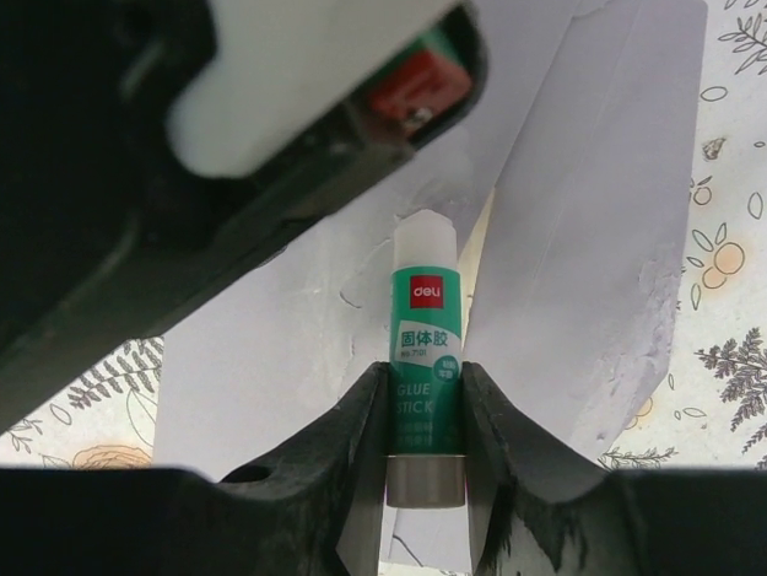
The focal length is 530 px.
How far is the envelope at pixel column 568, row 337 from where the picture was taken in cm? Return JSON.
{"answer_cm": 18}
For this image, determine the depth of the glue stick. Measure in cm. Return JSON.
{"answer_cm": 12}
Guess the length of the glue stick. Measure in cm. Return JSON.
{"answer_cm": 7}
